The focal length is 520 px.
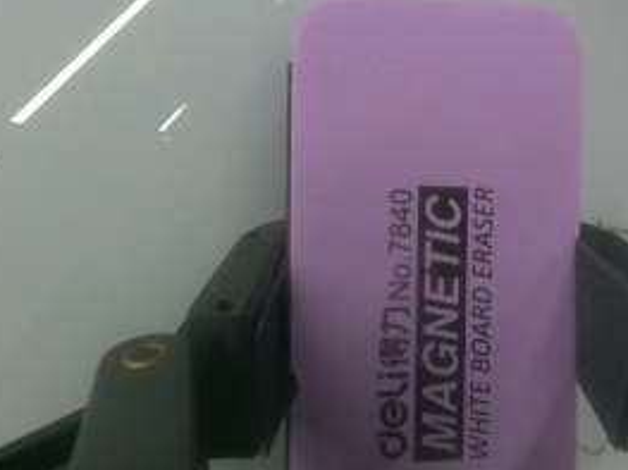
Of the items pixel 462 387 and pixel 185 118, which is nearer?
pixel 462 387

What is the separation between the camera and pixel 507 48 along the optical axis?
0.079m

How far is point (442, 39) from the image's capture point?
8.0 cm

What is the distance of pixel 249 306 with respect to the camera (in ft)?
0.241

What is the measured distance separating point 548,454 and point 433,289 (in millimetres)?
34

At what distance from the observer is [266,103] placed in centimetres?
12.7

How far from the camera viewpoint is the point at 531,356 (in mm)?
83

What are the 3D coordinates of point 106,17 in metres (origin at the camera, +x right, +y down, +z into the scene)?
(-0.044, -0.046, 0.115)

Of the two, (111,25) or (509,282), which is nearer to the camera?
(509,282)

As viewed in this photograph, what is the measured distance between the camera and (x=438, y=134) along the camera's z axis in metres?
0.082

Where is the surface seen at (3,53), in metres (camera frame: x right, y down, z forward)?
(-0.061, -0.036, 0.110)

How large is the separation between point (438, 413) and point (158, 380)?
0.139 ft

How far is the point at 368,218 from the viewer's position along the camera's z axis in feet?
0.274

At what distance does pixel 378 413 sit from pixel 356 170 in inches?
1.52

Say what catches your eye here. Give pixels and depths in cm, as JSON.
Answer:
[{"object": "purple eraser", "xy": [431, 237], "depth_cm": 8.3}]

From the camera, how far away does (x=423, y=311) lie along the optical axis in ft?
0.270
